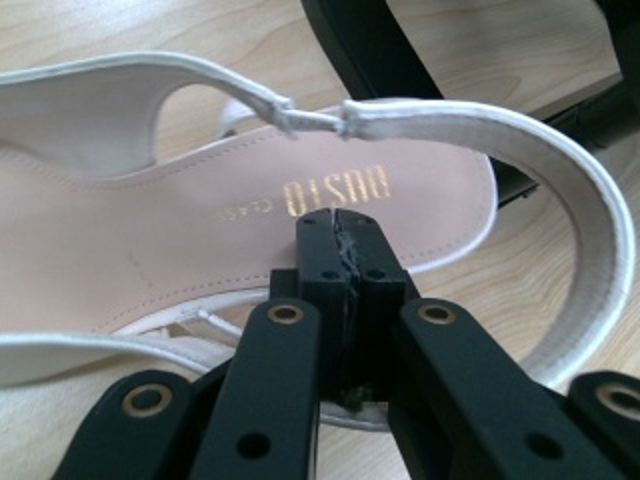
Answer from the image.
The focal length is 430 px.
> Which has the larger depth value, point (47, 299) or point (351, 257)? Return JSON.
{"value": "point (47, 299)"}
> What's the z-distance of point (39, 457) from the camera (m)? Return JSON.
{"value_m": 0.120}
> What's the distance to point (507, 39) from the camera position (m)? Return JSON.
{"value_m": 0.270}
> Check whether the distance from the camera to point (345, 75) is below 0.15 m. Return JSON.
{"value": false}
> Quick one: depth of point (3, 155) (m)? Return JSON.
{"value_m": 0.121}
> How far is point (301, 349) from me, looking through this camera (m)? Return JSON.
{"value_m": 0.065}
